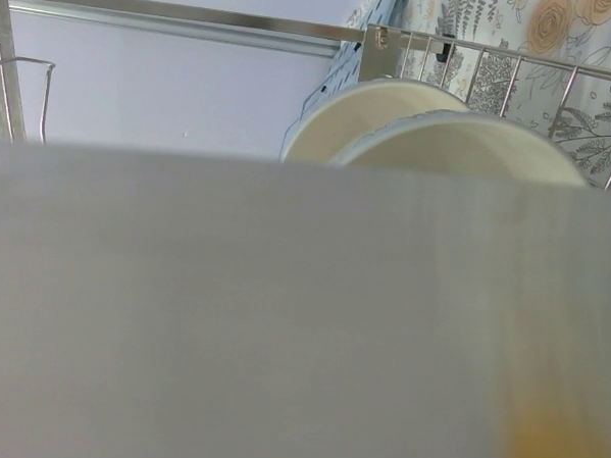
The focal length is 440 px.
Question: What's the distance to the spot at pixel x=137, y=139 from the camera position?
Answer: 0.842 meters

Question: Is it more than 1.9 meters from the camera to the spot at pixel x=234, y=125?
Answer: no

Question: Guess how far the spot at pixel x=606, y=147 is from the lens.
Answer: 0.202 meters

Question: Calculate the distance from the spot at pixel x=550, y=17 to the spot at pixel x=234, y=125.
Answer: 0.680 meters

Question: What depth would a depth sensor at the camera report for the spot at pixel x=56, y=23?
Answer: 0.800 meters

